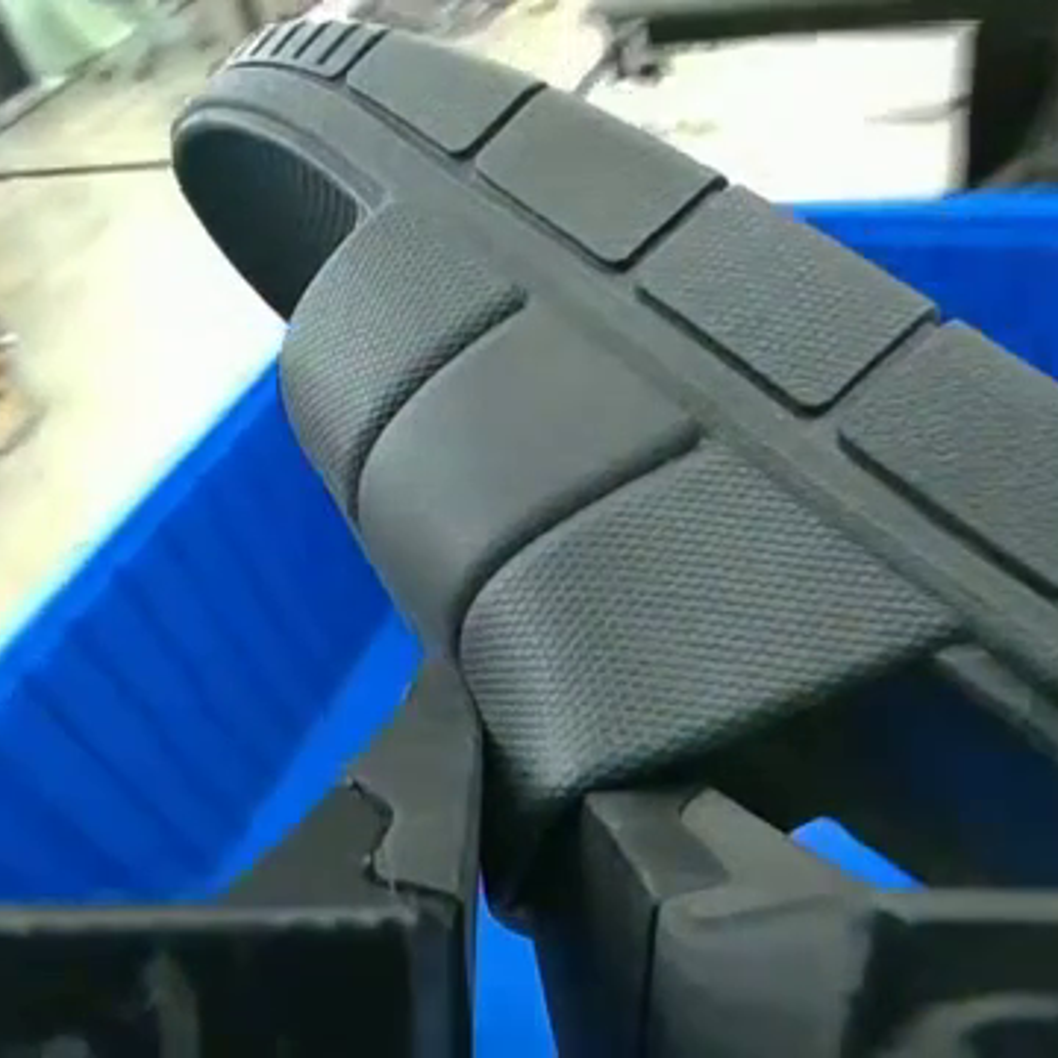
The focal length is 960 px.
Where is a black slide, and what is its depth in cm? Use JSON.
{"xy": [756, 527], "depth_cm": 7.9}
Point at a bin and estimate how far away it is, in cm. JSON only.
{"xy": [180, 695], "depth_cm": 47.8}
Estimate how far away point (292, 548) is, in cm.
53.1
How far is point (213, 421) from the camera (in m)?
0.487
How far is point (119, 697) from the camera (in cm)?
44.6
